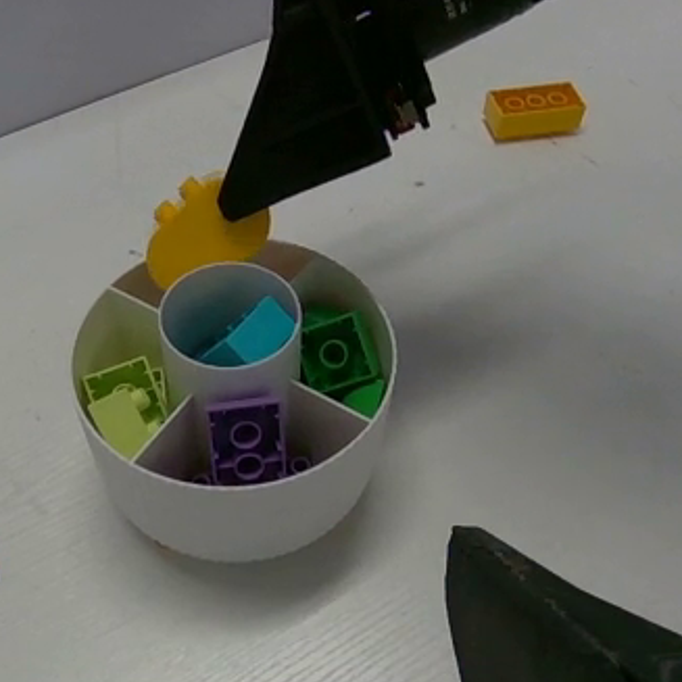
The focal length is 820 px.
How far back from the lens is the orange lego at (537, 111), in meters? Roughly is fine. 0.58
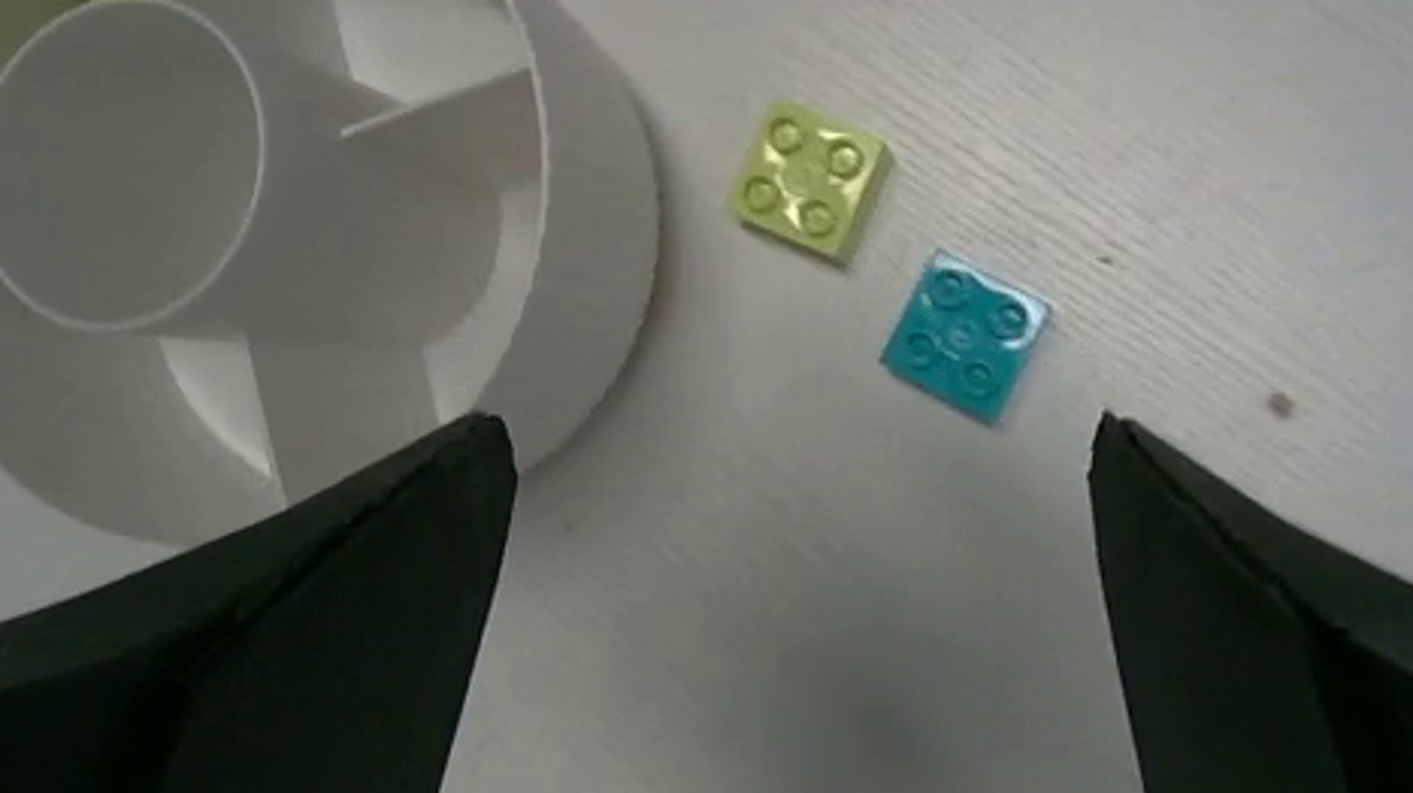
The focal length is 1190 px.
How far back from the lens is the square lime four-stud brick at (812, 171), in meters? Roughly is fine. 0.30
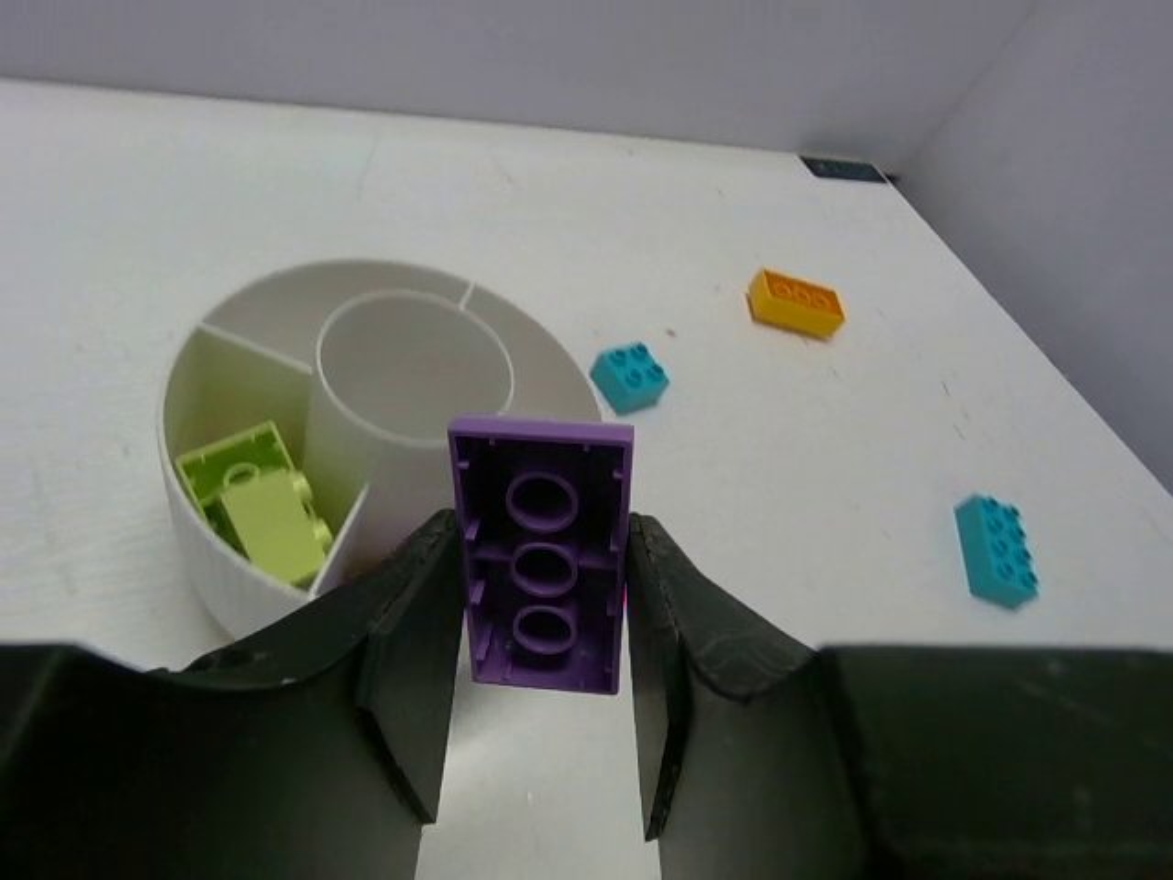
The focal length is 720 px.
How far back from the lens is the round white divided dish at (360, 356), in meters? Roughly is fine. 0.24
